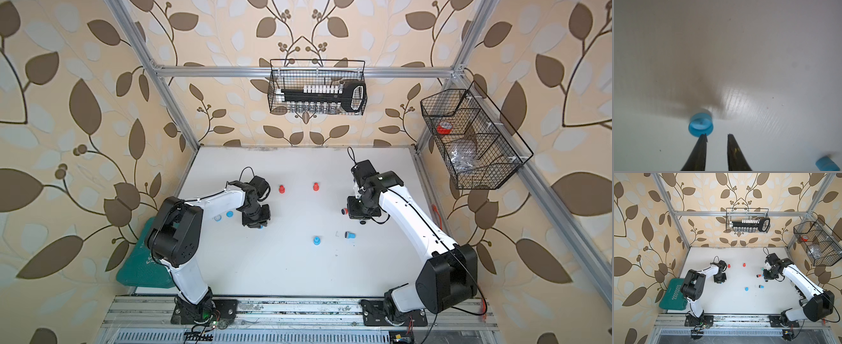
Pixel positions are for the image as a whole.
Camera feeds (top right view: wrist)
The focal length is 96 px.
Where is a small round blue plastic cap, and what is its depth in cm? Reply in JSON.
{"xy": [700, 124], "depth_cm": 10.3}
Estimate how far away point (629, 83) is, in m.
0.080
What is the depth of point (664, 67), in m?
0.078
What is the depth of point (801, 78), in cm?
9.5
